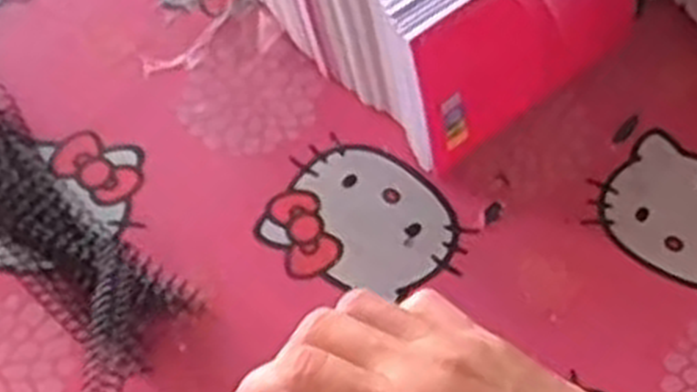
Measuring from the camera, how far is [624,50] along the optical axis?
518mm

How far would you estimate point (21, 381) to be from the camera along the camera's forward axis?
0.438 m

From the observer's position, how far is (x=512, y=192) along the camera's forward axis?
478 mm

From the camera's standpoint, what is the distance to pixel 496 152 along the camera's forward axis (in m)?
0.484

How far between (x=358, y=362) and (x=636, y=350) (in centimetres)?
17.4

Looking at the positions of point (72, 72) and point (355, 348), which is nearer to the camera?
point (355, 348)

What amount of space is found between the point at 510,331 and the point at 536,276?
29 mm

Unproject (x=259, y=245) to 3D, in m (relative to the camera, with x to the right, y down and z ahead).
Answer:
(-0.039, 0.022, 0.465)

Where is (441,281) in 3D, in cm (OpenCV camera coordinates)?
(4.1, 3.8, 45.5)

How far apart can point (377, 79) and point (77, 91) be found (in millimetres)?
140

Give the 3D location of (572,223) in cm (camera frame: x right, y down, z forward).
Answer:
(10.2, 1.2, 46.9)

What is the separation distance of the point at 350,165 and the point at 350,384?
19.5cm

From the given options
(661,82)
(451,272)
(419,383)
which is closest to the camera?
(419,383)

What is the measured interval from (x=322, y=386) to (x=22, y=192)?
0.726 ft

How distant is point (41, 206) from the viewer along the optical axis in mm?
468

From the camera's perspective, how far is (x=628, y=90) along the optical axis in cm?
50.4

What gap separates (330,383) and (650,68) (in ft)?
0.929

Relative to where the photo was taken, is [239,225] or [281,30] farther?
[281,30]

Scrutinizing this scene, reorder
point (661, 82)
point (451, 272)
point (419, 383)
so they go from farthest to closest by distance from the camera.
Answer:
point (661, 82)
point (451, 272)
point (419, 383)

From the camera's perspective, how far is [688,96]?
1.635 feet

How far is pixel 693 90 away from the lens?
0.499 meters

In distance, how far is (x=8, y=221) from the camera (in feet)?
1.522
